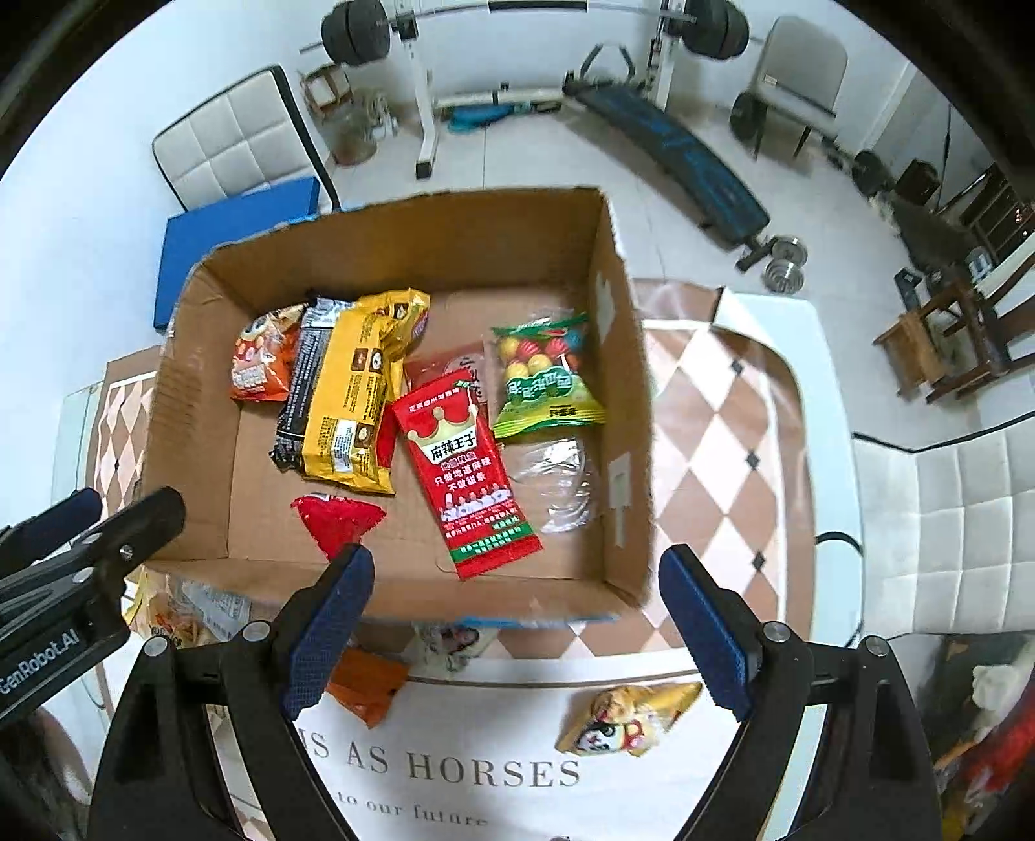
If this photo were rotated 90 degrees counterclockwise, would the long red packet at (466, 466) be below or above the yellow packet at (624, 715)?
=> Below.
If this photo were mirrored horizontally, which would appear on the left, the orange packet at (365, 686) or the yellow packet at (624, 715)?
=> The yellow packet.
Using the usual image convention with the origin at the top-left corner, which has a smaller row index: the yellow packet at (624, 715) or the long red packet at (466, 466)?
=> The long red packet.
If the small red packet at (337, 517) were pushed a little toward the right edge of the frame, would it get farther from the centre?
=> No.
